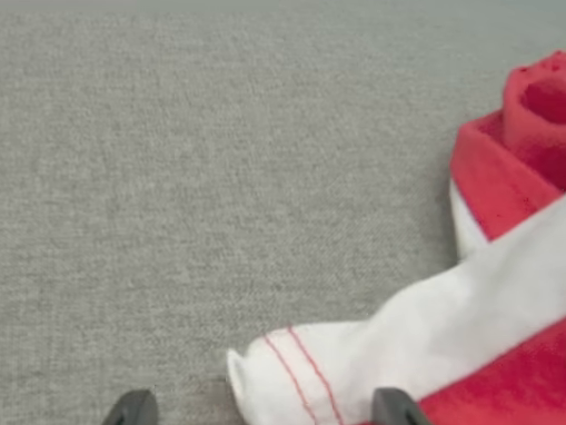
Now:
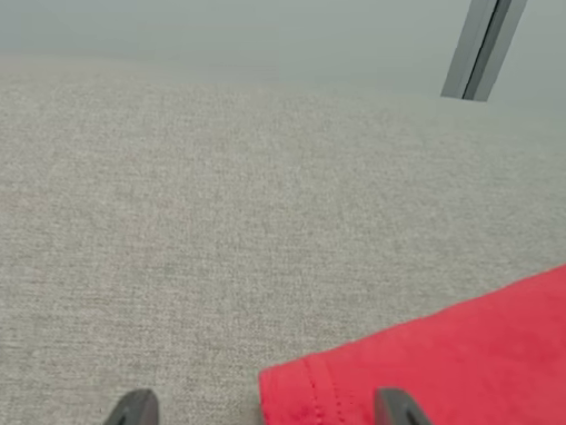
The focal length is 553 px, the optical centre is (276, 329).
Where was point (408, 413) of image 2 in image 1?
on the gripper
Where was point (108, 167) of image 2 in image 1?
out of view
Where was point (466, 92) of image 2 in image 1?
out of view
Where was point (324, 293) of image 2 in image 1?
out of view
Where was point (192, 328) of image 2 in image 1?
out of view
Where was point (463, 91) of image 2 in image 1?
out of view
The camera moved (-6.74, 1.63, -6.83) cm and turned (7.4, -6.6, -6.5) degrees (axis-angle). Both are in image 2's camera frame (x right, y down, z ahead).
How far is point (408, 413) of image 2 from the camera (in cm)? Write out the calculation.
Same point in image 1: it moves with the camera, so can't triangulate
Depth ≈ 9.2 cm
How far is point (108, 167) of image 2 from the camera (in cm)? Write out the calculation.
Same point in image 1: out of view, so can't triangulate
Depth ≈ 23.1 cm
